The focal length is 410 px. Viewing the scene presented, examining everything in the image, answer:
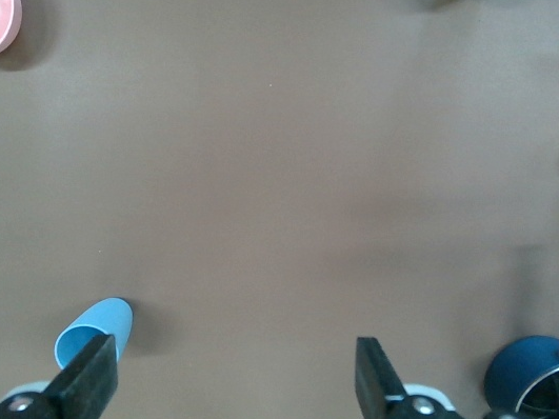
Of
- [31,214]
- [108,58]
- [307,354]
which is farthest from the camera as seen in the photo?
[307,354]

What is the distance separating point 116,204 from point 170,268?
0.118m

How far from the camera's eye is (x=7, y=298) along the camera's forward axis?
0.582 m

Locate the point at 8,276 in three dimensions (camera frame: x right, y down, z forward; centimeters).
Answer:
(-39.2, 9.7, 57.5)

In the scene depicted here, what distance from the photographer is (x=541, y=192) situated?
59.2 cm

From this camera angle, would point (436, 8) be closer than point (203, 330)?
Yes

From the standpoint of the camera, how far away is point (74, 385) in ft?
0.379

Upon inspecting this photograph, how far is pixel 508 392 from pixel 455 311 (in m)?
0.126

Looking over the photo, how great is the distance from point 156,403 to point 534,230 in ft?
2.058

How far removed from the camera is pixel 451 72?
548 mm

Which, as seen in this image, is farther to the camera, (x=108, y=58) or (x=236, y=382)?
(x=236, y=382)

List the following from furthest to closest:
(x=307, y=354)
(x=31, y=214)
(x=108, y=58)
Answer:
(x=307, y=354)
(x=31, y=214)
(x=108, y=58)

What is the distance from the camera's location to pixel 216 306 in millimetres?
603

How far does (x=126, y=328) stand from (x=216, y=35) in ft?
1.338

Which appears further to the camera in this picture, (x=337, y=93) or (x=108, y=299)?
(x=108, y=299)

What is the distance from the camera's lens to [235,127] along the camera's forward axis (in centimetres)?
54.8

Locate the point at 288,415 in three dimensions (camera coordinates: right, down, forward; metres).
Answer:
(0.014, 0.325, 0.649)

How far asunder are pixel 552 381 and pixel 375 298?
0.251 m

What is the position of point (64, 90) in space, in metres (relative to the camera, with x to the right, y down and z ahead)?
(-0.286, -0.159, 0.525)

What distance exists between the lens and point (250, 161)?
559 mm

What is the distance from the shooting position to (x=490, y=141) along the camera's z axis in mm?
572

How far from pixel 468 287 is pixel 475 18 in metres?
0.380

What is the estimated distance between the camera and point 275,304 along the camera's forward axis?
23.89 inches
